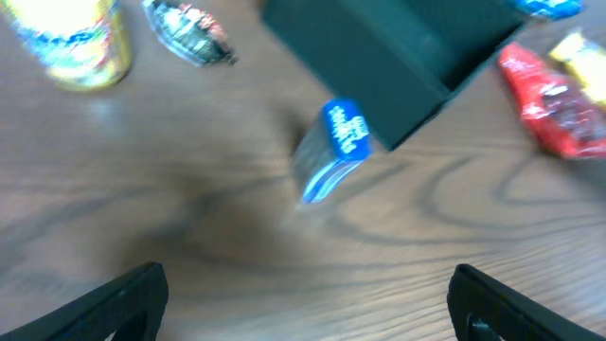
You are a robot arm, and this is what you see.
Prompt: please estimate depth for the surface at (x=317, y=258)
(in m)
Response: 0.220

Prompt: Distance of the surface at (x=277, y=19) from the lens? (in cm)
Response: 28.2

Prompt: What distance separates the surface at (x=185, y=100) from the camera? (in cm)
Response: 23.7

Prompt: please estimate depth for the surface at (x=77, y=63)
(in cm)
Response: 19.0

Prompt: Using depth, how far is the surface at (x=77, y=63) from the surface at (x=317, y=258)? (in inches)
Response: 7.9

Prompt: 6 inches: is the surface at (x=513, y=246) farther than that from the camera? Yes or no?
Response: Yes.

